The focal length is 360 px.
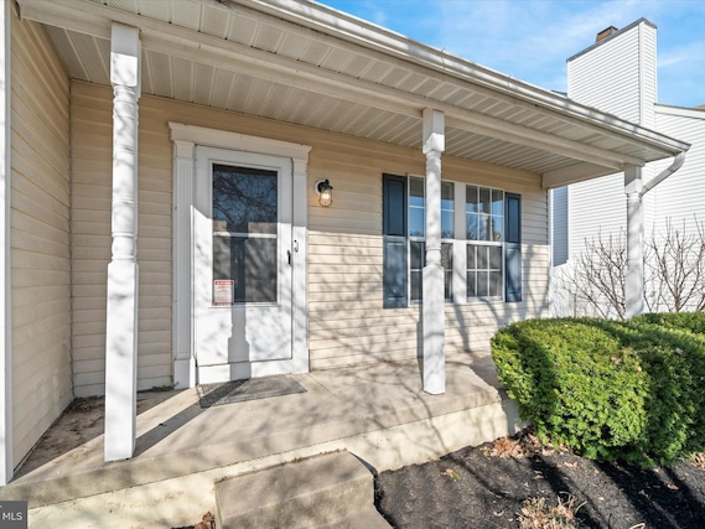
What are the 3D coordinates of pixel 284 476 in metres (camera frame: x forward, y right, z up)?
(1.94, -0.37, -1.15)

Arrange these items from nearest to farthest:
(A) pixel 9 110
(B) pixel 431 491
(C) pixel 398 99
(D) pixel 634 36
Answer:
1. (A) pixel 9 110
2. (B) pixel 431 491
3. (C) pixel 398 99
4. (D) pixel 634 36

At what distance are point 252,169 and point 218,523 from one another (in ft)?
8.48

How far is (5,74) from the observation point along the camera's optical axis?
1583mm

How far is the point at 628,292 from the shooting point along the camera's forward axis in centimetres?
438

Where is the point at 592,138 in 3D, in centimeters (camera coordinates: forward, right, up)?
(371, 241, 127)

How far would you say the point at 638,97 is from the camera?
779 cm

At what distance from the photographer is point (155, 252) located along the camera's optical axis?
9.32 ft

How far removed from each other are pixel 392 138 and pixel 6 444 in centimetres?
365

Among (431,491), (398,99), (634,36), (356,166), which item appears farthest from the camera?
(634,36)

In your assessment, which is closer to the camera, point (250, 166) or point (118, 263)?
point (118, 263)

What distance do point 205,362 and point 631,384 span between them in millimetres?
3096

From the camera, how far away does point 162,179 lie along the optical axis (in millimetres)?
2865

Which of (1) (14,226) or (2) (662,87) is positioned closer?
(1) (14,226)

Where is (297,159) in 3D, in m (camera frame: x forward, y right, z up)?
(3.35, -0.51, 0.99)

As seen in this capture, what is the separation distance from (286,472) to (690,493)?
2.55m

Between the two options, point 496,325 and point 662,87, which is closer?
point 496,325

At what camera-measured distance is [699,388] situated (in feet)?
8.66

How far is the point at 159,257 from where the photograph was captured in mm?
2854

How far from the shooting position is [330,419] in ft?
7.56

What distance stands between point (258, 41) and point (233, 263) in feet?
5.61

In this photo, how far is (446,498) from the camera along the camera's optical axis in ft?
7.20

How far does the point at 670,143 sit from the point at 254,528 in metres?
5.17
